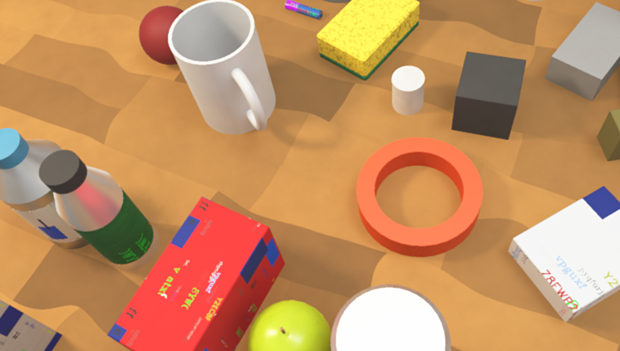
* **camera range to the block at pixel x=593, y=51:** 55 centimetres
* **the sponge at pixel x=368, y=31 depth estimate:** 60 centimetres
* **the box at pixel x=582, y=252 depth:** 46 centimetres
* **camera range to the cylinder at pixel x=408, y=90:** 55 centimetres
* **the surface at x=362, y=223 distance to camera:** 53 centimetres
